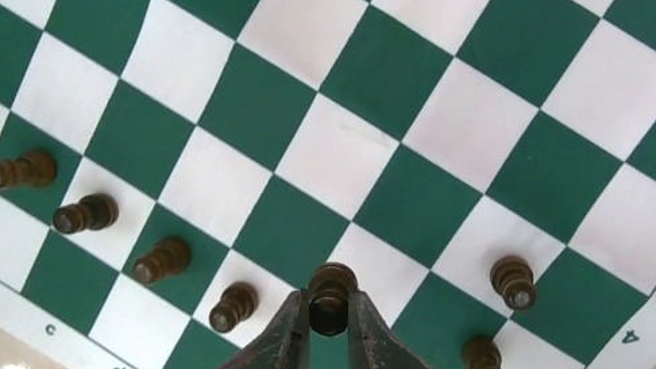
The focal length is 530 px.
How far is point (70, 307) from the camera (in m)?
0.238
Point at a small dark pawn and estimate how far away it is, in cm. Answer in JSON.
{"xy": [169, 258], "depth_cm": 21.0}
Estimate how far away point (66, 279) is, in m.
0.235
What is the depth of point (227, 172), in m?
0.215
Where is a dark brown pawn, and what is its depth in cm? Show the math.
Location: (93, 212)
Endpoints: (52, 222), (116, 206)
Span in the image = sqrt((116 - 52)**2 + (222 - 206)**2) = 66 px
Real span ~ 2.7 cm
Depth = focal length * real span / span in the image = 530 * 2.7 / 66 = 21.7 cm
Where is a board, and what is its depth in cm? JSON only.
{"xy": [390, 89], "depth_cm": 19.9}
